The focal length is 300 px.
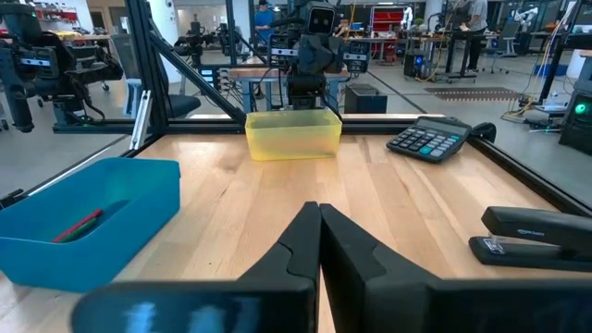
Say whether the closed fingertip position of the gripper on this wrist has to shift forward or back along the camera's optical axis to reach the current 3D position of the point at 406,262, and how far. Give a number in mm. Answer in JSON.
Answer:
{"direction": "back", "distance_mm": 45}

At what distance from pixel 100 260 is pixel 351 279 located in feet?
1.026

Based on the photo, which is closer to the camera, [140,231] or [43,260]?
[43,260]

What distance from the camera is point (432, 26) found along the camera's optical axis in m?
4.830

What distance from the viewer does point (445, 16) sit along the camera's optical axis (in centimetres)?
469.0

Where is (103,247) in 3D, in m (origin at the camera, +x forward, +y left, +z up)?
(0.294, 0.192, -0.083)

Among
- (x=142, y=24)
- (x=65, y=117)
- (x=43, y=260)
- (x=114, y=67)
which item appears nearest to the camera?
(x=43, y=260)

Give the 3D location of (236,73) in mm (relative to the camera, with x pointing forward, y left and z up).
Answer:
(1875, 372, 572)

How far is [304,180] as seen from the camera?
515 millimetres

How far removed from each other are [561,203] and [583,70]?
3.761 m

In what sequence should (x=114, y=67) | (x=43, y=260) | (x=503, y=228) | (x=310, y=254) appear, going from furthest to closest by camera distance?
(x=114, y=67) → (x=503, y=228) → (x=43, y=260) → (x=310, y=254)

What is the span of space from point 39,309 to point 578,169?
3570mm

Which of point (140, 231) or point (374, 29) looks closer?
point (140, 231)

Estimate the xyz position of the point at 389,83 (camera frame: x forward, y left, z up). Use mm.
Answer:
(4961, -1578, 1344)

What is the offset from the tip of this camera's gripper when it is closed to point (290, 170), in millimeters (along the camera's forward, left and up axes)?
(440, 19, 7)

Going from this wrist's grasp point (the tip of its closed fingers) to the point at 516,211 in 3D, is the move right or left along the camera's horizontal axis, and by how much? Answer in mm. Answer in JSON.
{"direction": "right", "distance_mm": 234}

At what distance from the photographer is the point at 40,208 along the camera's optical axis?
34.0cm

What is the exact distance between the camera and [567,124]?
3074 mm

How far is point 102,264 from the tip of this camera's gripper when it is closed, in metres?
0.290

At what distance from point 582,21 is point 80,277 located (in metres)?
4.766

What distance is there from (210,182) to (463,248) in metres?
0.383

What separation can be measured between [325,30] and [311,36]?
38 millimetres

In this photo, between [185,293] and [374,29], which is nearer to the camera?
[185,293]

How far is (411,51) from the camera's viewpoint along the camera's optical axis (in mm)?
5101

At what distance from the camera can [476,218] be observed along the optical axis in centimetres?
41.2

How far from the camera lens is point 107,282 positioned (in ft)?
1.013

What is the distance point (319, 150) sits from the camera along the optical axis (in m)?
0.597
